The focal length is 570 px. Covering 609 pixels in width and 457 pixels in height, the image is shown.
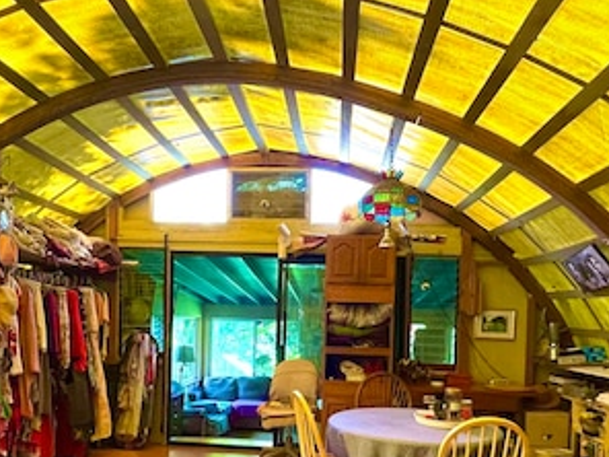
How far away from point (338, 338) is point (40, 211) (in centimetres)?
320

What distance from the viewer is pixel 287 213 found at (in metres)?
6.33

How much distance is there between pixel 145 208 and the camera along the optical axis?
6.53 metres

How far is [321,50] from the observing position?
4077mm

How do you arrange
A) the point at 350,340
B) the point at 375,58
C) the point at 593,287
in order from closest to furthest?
the point at 375,58, the point at 593,287, the point at 350,340

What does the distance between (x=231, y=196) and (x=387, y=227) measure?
101 inches

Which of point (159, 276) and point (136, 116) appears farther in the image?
point (159, 276)

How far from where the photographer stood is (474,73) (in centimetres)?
362

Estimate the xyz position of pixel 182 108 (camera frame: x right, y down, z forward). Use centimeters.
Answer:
(-108, -100, 520)

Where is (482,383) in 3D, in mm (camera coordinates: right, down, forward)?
(1833, 1627, 5724)

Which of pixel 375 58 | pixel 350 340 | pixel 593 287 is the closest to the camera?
pixel 375 58

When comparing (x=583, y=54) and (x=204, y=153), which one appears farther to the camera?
(x=204, y=153)

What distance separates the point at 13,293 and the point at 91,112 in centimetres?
168

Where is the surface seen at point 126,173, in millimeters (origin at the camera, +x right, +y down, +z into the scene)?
(-1887, -525, 6159)

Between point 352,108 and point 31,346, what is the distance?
3135 mm

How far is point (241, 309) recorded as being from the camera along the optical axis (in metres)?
9.01

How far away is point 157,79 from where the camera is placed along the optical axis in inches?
180

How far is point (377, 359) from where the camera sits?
17.9ft

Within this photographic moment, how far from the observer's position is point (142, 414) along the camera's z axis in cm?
580

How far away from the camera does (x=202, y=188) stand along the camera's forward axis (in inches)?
257

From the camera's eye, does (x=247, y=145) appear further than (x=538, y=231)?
Yes

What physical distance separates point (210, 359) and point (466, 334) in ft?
14.9

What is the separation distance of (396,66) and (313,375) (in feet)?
9.47
